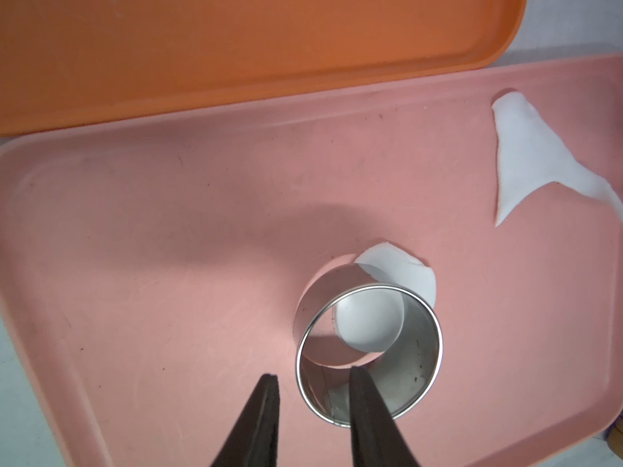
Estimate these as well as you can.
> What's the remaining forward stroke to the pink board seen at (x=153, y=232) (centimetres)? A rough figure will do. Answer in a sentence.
Projected onto the approach axis, the distance from the fingertips to the pink board seen at (x=153, y=232) comes to 5 cm.
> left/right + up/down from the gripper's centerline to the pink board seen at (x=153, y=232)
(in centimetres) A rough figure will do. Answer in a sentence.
To face the pink board seen at (x=153, y=232) head-on, the hand should translate 7 cm to the left and 3 cm up.
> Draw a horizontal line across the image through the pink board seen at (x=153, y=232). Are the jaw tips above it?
No.
